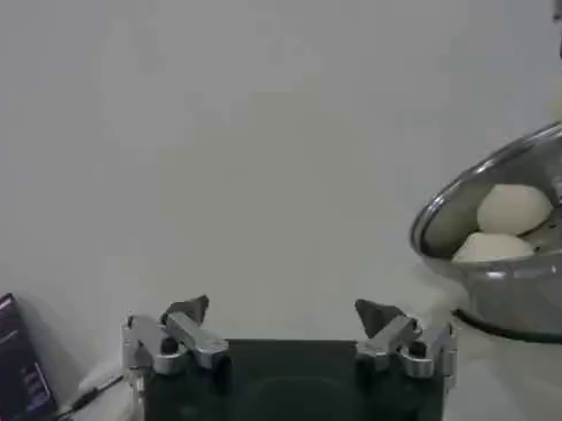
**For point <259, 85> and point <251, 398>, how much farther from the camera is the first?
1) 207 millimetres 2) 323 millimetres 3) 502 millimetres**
2)

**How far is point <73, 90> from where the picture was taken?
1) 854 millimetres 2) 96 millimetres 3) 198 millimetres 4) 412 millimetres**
4)

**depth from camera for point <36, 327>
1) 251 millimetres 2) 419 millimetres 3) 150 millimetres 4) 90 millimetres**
2)

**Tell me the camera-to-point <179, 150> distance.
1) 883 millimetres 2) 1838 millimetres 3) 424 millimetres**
3)

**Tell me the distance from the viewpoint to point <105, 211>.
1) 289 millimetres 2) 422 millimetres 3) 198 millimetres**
2)

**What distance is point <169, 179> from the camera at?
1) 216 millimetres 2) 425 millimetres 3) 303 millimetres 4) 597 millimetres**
2)

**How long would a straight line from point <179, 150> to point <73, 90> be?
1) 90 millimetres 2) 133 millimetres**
2)

